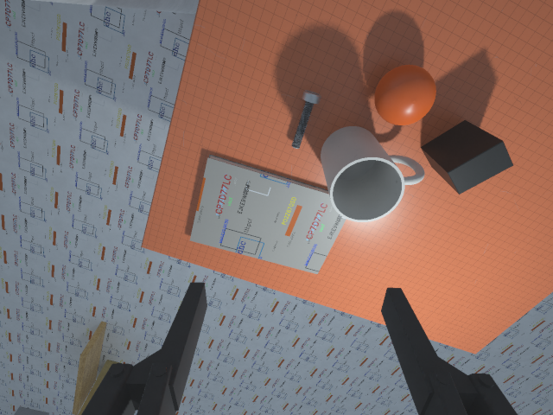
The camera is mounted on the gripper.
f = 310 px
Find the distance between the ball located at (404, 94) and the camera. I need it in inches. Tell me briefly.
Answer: The camera sees the ball located at (404, 94) at a depth of 13.1 inches.
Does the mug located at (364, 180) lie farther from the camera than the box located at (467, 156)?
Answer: Yes
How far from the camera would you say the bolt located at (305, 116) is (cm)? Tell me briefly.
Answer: The bolt located at (305, 116) appears at a camera distance of 39.6 centimeters.
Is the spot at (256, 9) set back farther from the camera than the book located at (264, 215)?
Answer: No
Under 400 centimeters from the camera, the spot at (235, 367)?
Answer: Yes
